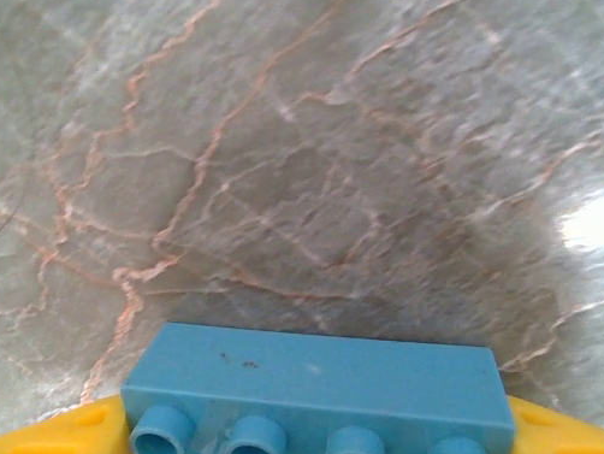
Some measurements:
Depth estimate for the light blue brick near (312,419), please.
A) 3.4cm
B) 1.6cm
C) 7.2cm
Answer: C) 7.2cm
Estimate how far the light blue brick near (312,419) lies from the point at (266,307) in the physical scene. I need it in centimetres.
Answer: 2.4cm.
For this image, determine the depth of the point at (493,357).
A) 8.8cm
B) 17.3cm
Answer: A) 8.8cm
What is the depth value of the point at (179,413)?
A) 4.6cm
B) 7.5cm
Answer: B) 7.5cm
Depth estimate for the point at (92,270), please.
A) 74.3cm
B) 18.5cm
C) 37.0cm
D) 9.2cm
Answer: D) 9.2cm
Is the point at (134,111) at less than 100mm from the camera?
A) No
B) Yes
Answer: B) Yes
